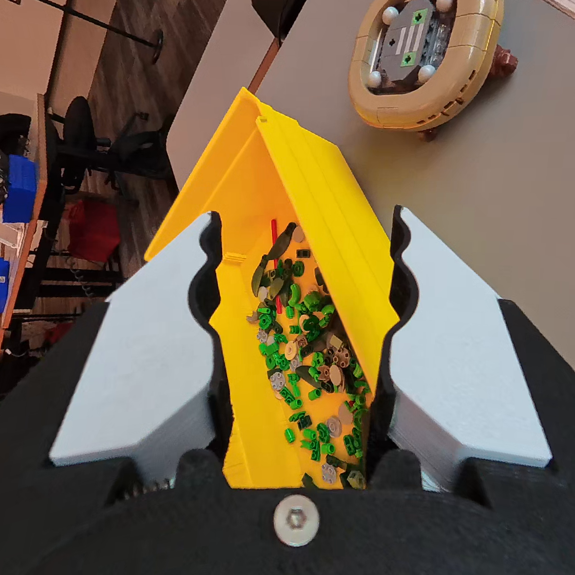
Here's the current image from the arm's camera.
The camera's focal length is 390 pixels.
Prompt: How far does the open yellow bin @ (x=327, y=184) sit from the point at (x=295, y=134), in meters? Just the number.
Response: 0.049

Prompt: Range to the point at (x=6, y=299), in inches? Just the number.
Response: 94.7

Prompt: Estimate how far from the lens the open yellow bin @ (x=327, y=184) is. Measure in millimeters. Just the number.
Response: 269

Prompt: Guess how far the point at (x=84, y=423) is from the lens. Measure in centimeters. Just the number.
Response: 7.1

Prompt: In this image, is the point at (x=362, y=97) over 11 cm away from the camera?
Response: yes

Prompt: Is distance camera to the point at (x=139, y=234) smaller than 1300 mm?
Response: no

